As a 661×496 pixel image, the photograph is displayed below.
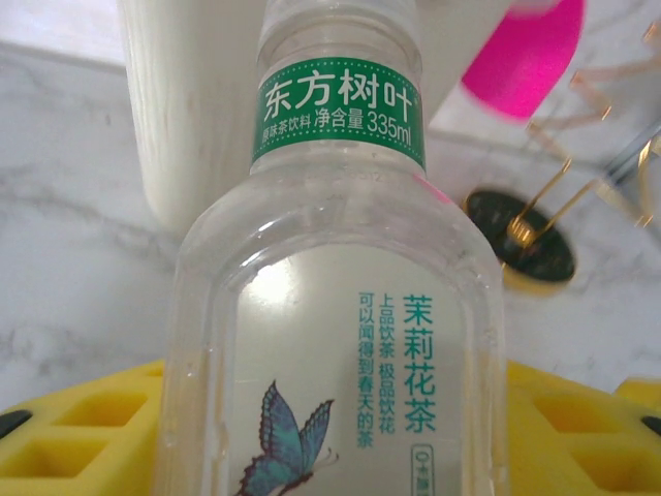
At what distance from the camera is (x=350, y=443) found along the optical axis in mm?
61

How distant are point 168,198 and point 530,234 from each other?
1.329ft

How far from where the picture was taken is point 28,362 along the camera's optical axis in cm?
26.1

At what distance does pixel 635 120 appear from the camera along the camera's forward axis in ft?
2.11

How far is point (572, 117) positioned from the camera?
0.62 metres

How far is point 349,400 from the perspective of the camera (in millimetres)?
62

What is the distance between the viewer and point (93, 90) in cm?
43.4

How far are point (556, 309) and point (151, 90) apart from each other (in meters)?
0.45

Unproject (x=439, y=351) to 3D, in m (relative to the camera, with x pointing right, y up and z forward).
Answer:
(0.018, -0.017, 0.066)

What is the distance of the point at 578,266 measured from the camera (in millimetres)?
515

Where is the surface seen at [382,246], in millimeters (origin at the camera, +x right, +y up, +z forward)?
(9, 0, 68)

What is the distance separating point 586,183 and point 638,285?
0.20 metres

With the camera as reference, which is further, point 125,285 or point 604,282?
point 604,282

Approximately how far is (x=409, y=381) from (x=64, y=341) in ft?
0.95

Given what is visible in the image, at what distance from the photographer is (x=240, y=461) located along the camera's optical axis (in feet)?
0.20

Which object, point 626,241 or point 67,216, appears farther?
point 626,241

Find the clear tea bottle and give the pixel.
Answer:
[336, 310]

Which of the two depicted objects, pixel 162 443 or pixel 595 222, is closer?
pixel 162 443
